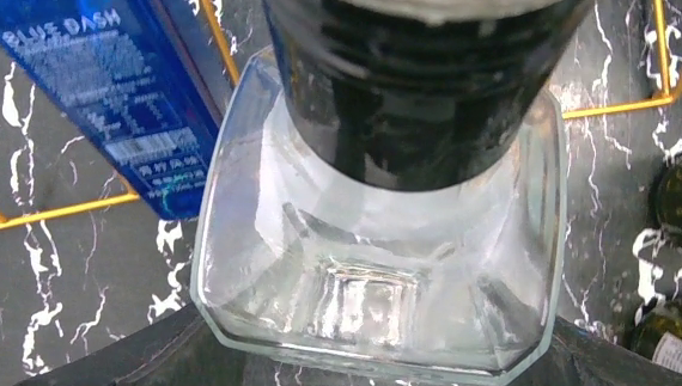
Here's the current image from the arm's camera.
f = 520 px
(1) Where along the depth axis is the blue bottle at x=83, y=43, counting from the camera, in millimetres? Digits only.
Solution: 203
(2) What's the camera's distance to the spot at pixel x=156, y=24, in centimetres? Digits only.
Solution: 20.8
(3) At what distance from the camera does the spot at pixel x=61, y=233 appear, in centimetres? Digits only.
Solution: 35.2
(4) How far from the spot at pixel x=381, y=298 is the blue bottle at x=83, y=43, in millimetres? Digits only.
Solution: 161
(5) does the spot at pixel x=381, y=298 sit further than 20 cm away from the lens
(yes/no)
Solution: no
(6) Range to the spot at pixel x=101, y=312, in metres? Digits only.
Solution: 0.355
